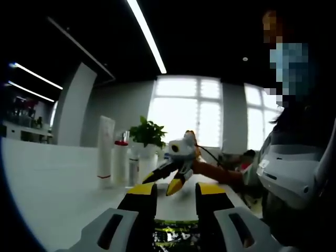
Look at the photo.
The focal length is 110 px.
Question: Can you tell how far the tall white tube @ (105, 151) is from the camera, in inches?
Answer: 9.5 in.

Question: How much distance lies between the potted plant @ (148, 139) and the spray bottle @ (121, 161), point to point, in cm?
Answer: 67.4 cm.

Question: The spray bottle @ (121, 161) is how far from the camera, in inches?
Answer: 12.1 in.

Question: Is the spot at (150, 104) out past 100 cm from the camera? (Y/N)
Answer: Y.

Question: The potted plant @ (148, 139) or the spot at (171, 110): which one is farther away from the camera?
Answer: The spot at (171, 110).

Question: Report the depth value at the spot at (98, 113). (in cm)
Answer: 275.0 cm.

